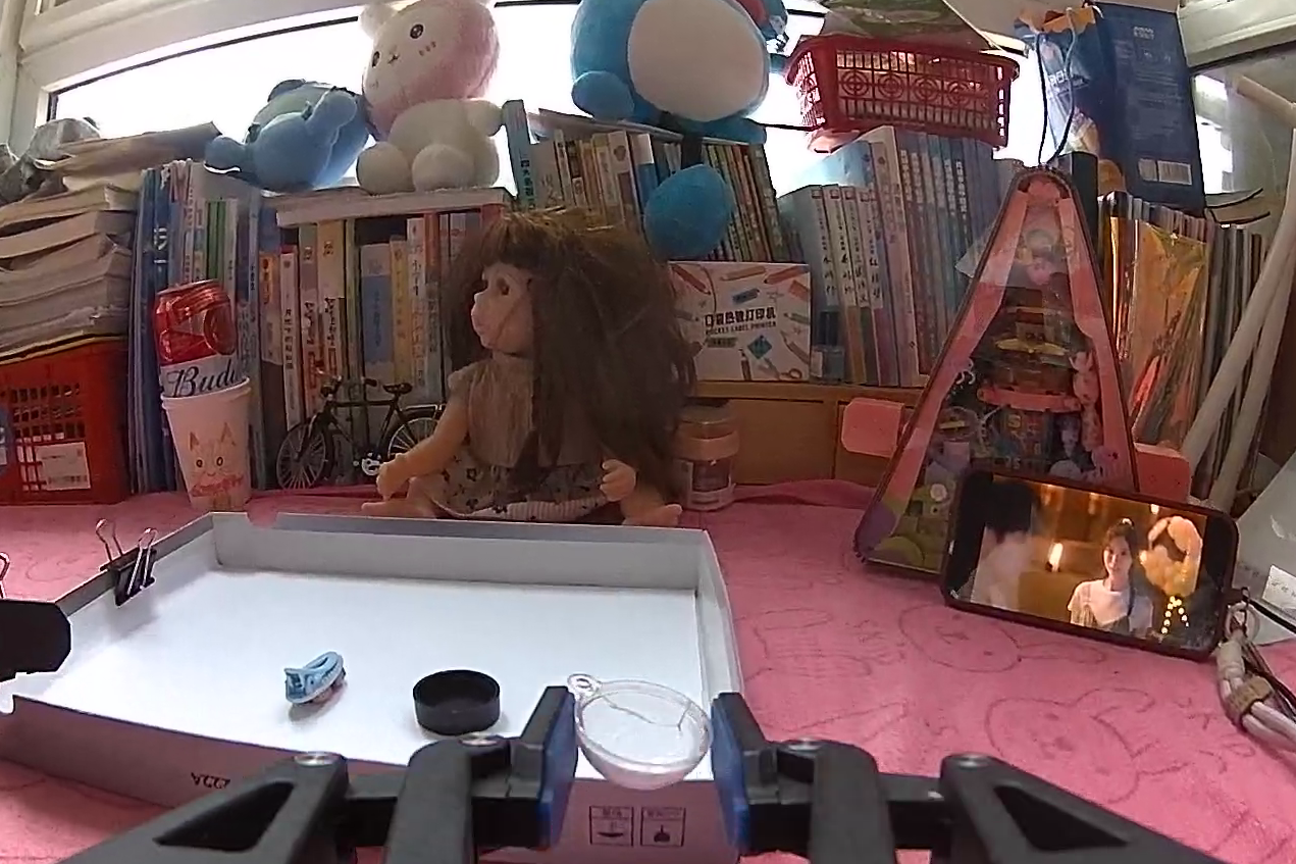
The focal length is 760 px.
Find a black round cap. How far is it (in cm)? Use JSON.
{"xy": [458, 699], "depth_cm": 28.3}
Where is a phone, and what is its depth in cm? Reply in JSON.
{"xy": [1090, 564], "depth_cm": 35.6}
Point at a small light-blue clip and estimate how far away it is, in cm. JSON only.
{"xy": [315, 676], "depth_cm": 27.9}
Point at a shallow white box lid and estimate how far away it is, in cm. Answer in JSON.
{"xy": [468, 528], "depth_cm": 41.2}
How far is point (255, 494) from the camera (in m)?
0.593
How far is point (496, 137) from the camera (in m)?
0.622
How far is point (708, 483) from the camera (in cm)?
55.9
